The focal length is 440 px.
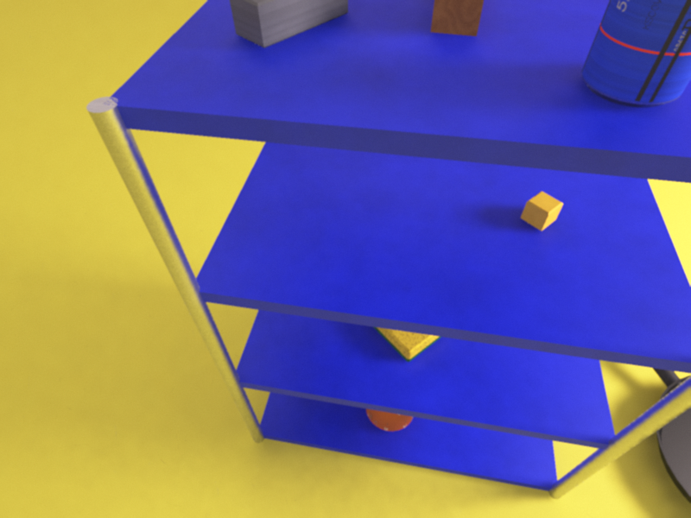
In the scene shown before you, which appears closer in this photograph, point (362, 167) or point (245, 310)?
point (362, 167)

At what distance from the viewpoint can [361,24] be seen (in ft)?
1.05

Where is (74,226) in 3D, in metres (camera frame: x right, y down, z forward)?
(-0.589, -0.071, 0.967)

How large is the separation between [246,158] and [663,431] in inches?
39.14

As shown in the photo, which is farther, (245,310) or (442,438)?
(245,310)

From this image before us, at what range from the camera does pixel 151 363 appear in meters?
0.75

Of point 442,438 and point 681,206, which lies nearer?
point 442,438

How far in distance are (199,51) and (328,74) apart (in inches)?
3.66

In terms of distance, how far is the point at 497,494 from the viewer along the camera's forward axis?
61.1 centimetres

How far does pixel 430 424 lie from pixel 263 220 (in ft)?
1.36

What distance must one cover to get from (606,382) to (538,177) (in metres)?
0.43

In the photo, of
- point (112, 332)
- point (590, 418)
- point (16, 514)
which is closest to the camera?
point (590, 418)

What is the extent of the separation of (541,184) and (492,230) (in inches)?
3.73

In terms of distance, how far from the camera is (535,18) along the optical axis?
32.1 cm

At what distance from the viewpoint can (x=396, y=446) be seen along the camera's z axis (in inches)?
25.21

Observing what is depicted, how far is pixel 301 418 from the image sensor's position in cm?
66.9

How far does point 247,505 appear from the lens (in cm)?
60.7

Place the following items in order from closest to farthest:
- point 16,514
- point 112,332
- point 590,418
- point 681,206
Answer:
point 590,418 < point 16,514 < point 112,332 < point 681,206

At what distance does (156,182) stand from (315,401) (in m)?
0.68

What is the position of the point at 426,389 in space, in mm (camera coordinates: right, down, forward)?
(93, 150, 510)

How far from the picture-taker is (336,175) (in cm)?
48.6

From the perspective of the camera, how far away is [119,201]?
1.02 metres

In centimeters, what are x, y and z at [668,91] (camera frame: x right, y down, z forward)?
(16.9, -8.7, 23.1)
